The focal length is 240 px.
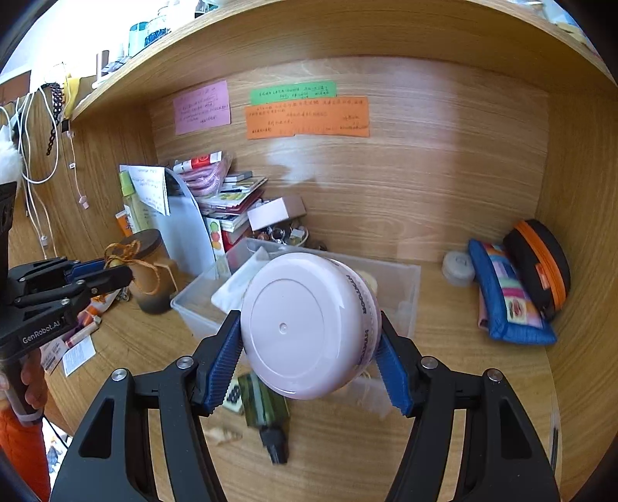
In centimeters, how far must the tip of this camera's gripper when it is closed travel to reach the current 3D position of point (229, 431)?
16.4

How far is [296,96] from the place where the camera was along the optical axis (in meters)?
0.31

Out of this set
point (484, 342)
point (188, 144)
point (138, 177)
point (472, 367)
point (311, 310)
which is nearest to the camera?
point (311, 310)

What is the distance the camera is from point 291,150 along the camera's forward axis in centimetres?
37.0

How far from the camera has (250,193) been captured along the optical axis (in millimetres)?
374

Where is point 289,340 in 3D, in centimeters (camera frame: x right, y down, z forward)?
(-0.6, 3.2, 8.6)

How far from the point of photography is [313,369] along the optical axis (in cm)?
7.8

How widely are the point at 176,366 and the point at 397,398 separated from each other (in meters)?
0.08

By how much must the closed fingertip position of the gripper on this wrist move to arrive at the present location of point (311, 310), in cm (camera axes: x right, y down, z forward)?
(0.1, -1.7, -4.5)

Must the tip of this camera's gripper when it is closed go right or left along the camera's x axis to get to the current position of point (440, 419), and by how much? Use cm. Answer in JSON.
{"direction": "right", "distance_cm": 3.6}

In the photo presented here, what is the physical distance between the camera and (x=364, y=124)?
0.31 m

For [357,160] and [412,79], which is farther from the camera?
[357,160]

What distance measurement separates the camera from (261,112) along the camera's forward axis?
0.34 meters

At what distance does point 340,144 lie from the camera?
340 millimetres

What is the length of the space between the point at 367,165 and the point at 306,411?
345 millimetres

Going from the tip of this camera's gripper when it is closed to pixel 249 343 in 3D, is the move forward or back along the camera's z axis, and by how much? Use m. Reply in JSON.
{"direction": "back", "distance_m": 0.032}

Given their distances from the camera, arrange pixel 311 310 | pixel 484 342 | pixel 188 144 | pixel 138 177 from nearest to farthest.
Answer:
1. pixel 311 310
2. pixel 484 342
3. pixel 138 177
4. pixel 188 144

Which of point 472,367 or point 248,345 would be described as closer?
point 248,345

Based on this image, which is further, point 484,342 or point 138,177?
point 138,177

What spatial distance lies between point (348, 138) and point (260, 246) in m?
0.21

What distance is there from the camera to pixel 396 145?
31.3cm

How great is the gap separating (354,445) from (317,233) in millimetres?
347

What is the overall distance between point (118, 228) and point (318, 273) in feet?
1.64

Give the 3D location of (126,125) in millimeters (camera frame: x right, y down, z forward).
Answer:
(-380, -278, 339)

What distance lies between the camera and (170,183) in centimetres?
30.5

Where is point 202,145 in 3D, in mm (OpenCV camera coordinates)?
(-206, -222, 407)

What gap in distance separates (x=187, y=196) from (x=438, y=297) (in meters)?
0.41
